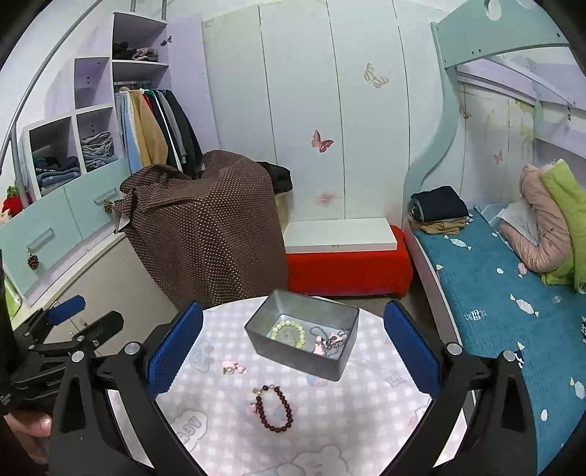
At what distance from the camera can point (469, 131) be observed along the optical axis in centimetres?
95.0

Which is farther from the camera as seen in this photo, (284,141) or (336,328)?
(284,141)

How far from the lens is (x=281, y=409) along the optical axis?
243 millimetres

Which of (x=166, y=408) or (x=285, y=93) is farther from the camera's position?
(x=285, y=93)

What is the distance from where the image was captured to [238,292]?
759mm

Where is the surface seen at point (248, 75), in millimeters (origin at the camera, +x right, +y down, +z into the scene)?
(-256, -953, 1052)

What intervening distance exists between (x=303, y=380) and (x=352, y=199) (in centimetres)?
120.8

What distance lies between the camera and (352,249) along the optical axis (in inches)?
45.53

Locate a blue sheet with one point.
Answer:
(513, 311)

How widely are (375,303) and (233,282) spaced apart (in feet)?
2.924

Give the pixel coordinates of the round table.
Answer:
(227, 431)

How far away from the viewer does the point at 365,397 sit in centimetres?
24.0

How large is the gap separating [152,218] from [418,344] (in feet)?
2.890

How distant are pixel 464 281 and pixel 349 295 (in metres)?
0.685

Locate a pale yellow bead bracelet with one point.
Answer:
(289, 333)

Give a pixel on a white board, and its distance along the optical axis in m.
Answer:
(340, 235), 1.243 m

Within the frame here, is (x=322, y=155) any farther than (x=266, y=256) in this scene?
Yes

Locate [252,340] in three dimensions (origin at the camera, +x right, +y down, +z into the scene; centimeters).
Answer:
(-6.0, 15.2, 31.1)

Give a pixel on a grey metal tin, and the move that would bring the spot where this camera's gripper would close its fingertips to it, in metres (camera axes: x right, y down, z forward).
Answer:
(300, 360), offset (0.010, 0.129, 0.147)

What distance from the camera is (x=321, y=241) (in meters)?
1.218

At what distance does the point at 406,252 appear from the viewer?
3.624ft

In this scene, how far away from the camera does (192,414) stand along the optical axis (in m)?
0.233

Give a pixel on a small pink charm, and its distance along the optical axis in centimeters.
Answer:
(232, 367), 30.8 centimeters
